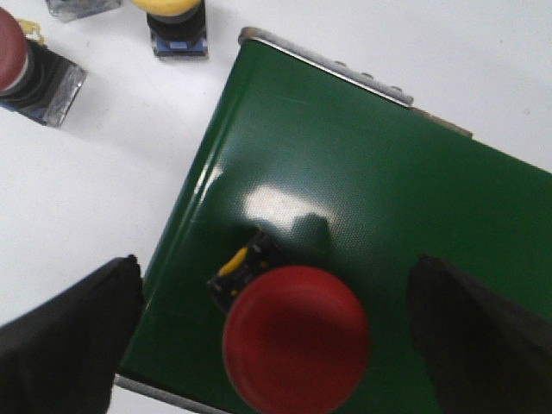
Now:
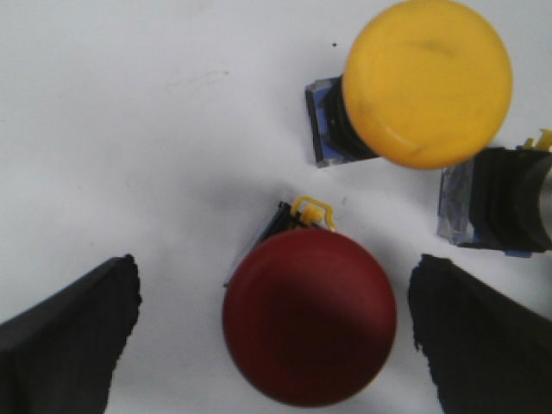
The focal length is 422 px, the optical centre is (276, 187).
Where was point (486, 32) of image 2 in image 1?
out of view
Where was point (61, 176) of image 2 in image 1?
out of view
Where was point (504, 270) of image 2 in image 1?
[213, 80]
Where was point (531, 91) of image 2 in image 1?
out of view
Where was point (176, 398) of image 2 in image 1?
out of view
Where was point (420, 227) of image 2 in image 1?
[147, 57]
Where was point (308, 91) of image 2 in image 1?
out of view
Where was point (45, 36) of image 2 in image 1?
out of view
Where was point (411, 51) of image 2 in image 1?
out of view
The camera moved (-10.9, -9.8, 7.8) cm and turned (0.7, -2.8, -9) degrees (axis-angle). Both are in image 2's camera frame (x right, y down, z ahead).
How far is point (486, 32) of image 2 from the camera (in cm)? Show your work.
Match in image 1: out of view, so can't triangulate
Estimated depth ≈ 9.6 cm
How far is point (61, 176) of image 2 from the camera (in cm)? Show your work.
Match in image 1: out of view, so can't triangulate
Estimated depth ≈ 16.2 cm
